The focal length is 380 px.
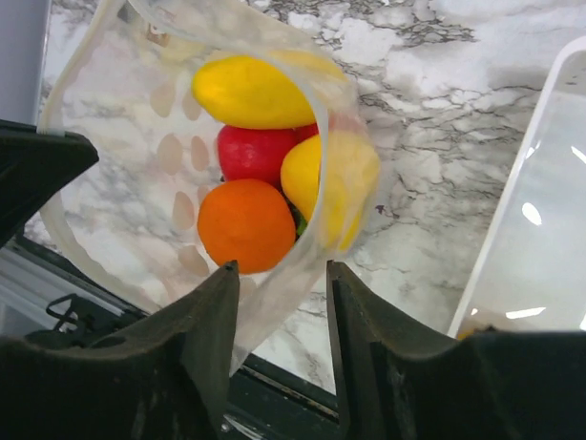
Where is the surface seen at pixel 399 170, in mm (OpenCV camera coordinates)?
(103, -48, 359)

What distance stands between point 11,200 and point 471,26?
0.362 m

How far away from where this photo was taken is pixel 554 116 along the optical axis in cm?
30.4

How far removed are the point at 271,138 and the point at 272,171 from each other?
0.085ft

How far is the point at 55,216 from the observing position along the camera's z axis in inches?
7.67

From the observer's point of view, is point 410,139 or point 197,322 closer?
point 197,322

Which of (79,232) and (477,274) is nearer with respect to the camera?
(477,274)

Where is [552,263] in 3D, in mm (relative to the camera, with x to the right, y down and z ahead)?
(222, 38, 312)

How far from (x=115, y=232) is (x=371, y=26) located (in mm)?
407

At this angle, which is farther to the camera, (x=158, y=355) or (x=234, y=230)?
(x=234, y=230)

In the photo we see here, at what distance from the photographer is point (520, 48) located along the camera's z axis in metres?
0.311

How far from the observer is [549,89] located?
23.6cm

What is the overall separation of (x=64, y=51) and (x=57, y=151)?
1.464 ft

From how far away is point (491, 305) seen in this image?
1.095 ft

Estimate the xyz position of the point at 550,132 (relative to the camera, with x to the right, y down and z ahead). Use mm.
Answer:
(215, -73, 306)

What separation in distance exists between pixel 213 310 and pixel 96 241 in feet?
1.647

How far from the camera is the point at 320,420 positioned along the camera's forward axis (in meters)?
0.417

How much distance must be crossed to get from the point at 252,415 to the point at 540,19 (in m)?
0.500

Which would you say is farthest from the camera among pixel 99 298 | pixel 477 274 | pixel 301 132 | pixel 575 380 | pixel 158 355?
pixel 99 298

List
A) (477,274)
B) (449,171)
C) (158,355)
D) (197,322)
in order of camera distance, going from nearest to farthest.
1. (158,355)
2. (197,322)
3. (477,274)
4. (449,171)

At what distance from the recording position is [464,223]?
34.0 cm

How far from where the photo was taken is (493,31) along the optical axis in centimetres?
31.7

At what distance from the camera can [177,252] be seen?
0.473m
